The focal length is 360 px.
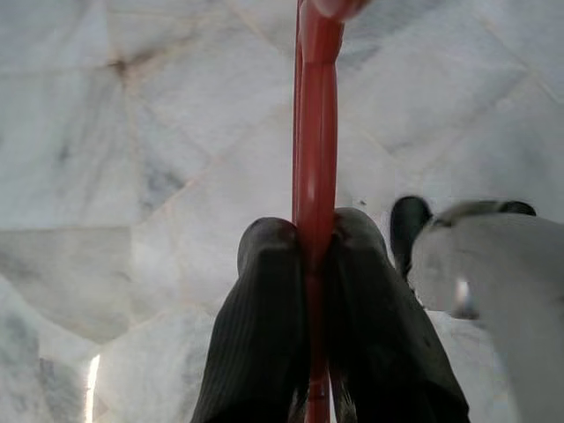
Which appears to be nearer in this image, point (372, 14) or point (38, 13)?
point (372, 14)

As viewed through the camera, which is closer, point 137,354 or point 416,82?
point 416,82

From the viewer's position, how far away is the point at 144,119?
25.56 inches

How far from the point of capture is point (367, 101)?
58.8cm

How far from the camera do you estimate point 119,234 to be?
682 mm

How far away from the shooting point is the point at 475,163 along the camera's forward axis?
22.56 inches

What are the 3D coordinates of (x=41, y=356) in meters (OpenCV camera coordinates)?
(-0.521, 0.316, 0.745)

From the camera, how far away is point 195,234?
2.162ft

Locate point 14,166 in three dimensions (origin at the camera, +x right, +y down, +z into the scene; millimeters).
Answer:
(-558, -85, 720)

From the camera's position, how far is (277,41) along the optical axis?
601 millimetres

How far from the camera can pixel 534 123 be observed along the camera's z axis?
1.835 ft

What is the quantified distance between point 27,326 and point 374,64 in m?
0.86

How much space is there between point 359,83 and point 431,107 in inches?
4.91

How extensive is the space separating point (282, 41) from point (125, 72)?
29.5 centimetres

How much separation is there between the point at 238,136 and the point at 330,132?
0.57m

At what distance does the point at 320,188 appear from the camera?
0.08 meters

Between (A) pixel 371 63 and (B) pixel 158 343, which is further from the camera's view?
(B) pixel 158 343
